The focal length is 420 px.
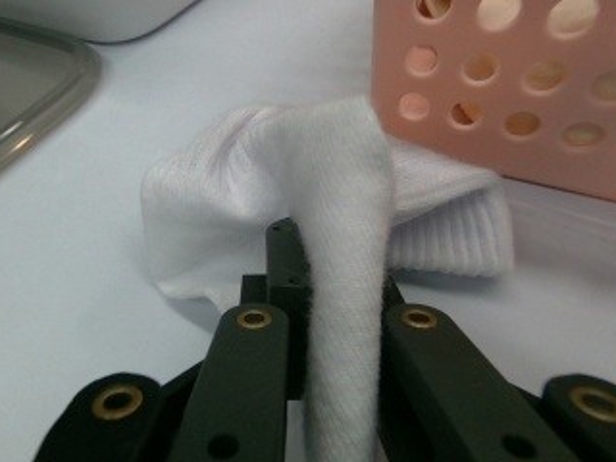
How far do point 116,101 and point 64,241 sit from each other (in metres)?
0.074

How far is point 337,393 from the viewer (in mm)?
69

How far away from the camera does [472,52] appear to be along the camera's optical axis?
0.108 m

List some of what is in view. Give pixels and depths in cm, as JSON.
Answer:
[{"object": "white sock", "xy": [295, 183], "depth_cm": 8.8}]

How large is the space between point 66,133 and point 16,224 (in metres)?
0.046

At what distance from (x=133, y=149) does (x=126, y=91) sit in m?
0.041

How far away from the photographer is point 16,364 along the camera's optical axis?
0.345 feet

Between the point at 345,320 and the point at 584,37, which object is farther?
the point at 584,37

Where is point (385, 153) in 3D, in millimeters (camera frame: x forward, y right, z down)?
(81, 15, -15)

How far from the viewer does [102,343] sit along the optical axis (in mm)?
108

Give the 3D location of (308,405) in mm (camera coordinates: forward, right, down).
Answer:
(73, 0, 30)

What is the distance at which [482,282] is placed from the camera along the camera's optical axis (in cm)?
10.8

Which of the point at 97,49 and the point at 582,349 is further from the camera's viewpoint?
the point at 97,49

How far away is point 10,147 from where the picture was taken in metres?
0.155

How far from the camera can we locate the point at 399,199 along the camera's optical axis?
0.311 feet

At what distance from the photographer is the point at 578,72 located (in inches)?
4.07

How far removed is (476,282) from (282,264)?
0.053m

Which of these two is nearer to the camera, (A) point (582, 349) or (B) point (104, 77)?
(A) point (582, 349)
